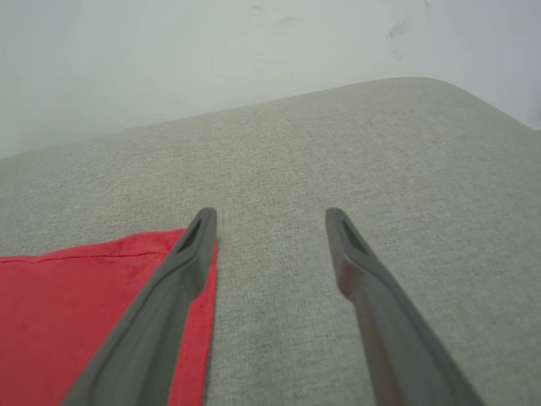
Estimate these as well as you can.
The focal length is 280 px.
Question: the depth at the spot at (66,256) in m?
Answer: About 0.198 m

Question: the depth at the spot at (300,253) in m?
Answer: About 0.181 m

Question: the depth at the spot at (252,28) in m?
Answer: About 0.461 m

Question: the depth at the spot at (85,68) in m?
Answer: About 0.466 m

